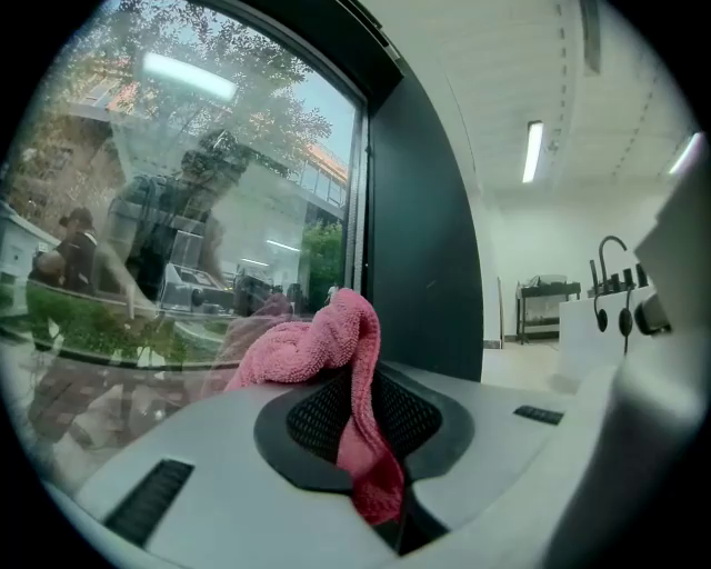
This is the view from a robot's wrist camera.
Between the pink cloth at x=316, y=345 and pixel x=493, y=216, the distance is 344.7 centimetres.
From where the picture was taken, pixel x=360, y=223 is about 16.4 centimetres away.
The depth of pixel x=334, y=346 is 9.4 centimetres.
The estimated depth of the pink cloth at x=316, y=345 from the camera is 8.9 centimetres.
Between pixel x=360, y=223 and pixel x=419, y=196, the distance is 6.3 centimetres.
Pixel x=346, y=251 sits 16.4 centimetres from the camera.
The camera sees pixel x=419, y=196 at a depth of 12.9 centimetres.
